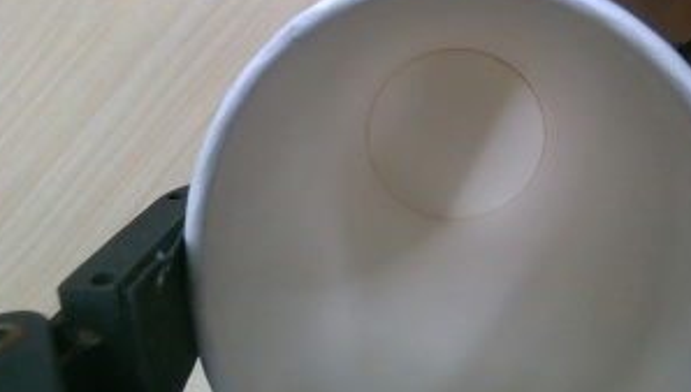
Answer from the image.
<question>Depth estimate for the spot at column 425, row 63, please. Answer in centimeters. Format: JSON</question>
<answer>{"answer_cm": 12.3}</answer>
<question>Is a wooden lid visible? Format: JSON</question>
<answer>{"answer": false}</answer>
<question>Checking: how far is the cup at pixel column 471, row 242 from my camera right now? Answer in centimeters. Format: JSON</question>
<answer>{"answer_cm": 13.1}</answer>
